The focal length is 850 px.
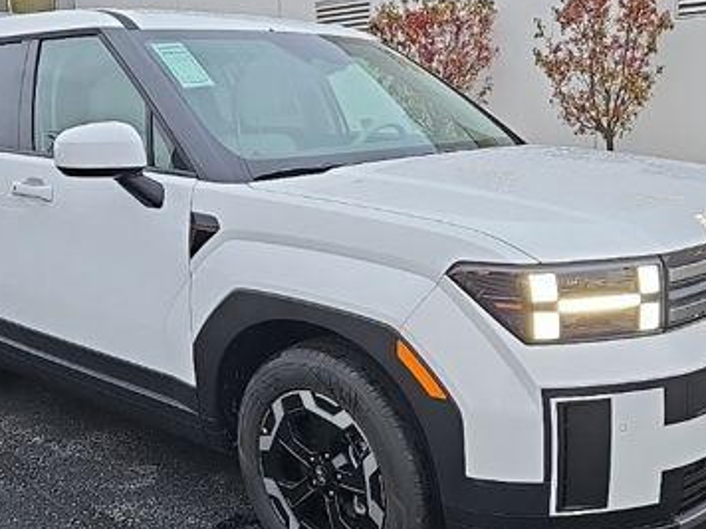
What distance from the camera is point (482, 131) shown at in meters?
3.60

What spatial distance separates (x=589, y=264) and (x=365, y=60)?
1.97 metres

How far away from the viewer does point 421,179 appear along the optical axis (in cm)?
261

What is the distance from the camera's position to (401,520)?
226cm

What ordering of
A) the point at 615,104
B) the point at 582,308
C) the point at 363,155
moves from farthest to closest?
1. the point at 615,104
2. the point at 363,155
3. the point at 582,308

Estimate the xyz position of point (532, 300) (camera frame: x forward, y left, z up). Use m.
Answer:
(2.00, -0.43, -0.09)

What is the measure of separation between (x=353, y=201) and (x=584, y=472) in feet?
3.14

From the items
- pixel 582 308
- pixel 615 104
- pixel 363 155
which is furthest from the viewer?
pixel 615 104

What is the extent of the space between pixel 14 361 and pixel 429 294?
2.33 metres

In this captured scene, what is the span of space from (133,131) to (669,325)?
1718 mm

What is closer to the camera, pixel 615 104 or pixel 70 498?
pixel 70 498

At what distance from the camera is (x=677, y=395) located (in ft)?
6.58

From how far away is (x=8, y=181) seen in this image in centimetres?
351

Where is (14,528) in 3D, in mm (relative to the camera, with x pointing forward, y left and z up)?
(3056, 1206, -946)

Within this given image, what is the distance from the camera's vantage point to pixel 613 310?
2015 mm

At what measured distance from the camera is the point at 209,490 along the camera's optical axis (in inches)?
130

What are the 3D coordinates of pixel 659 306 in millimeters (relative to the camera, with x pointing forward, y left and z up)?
(2042, -750, -102)

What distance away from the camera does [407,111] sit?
11.3 feet

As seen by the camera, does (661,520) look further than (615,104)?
No

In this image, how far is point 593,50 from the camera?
12.1m

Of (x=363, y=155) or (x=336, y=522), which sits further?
(x=363, y=155)

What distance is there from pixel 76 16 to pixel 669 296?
8.21 feet

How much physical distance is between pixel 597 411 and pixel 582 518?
0.96 feet
